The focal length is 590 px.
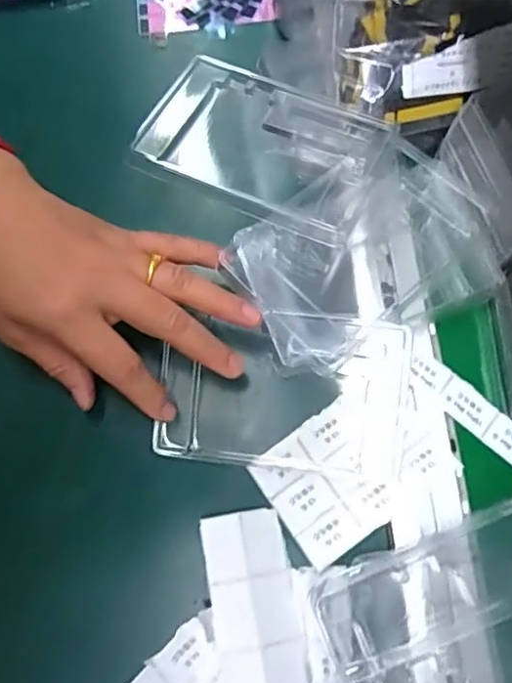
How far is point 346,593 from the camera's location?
1.037ft

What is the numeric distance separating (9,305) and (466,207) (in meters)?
0.248

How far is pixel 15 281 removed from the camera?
274 millimetres

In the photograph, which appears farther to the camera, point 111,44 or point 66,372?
point 111,44

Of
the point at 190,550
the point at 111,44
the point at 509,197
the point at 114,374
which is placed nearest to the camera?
the point at 114,374

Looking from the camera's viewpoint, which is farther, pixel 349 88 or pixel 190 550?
pixel 190 550

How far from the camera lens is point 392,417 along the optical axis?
1.107 feet

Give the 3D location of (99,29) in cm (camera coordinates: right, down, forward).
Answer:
(-11.1, -22.1, 40.2)

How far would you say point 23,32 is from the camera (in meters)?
0.403

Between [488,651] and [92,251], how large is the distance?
281mm

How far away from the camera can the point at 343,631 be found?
0.312 meters

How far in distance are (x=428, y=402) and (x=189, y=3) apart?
0.313m

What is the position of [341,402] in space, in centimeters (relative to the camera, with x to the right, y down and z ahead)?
(4.8, 3.3, 33.8)

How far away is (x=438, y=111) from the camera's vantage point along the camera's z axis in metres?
0.342

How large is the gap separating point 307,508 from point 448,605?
0.277 feet

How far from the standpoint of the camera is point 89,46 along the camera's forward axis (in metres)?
0.403

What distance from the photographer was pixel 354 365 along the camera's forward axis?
0.344 meters

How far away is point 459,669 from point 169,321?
0.741 feet

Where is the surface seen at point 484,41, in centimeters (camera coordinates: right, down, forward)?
(12.6, -16.7, 32.0)

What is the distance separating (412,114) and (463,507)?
8.77 inches

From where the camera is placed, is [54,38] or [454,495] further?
[54,38]

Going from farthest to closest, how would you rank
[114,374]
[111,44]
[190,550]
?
[190,550] > [111,44] > [114,374]

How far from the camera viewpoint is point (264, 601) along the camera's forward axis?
310 millimetres
